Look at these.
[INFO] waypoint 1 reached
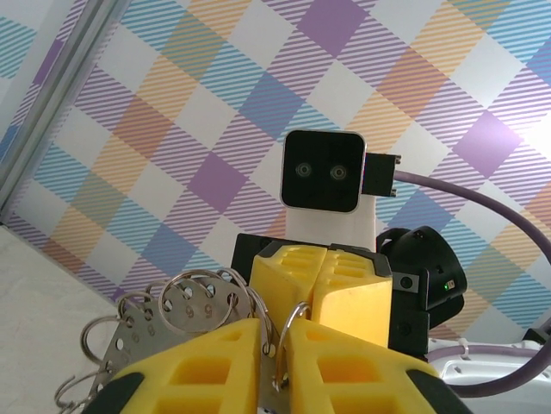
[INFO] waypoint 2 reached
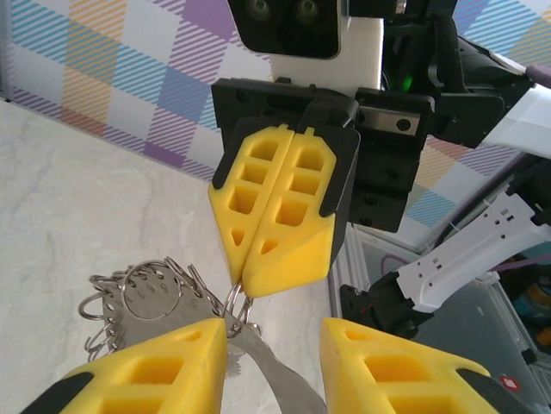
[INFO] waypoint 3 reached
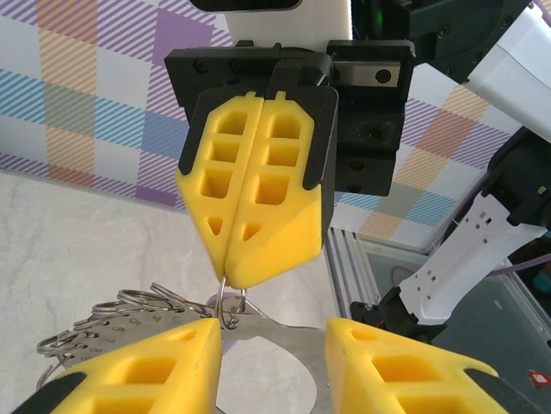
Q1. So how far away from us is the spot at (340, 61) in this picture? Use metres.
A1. 0.136 m

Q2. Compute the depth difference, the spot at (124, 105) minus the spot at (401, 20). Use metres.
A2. 0.435 m

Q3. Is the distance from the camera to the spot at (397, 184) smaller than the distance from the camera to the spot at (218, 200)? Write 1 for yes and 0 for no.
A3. 0

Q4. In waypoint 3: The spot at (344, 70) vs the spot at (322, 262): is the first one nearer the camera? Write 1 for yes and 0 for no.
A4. 1

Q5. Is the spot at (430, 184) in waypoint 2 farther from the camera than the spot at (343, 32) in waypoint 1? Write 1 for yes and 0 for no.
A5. 1

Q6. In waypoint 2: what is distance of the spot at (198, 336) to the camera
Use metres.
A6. 0.081 m

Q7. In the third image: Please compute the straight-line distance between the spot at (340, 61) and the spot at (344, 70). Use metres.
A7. 0.004 m

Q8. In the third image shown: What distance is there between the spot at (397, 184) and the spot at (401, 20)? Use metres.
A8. 0.607 m

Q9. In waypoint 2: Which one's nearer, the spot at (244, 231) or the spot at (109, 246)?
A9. The spot at (244, 231)

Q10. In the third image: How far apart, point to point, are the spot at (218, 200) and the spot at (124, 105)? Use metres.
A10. 0.598 m

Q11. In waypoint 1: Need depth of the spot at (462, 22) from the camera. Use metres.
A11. 0.563 m

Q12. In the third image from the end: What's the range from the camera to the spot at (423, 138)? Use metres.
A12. 0.607 m

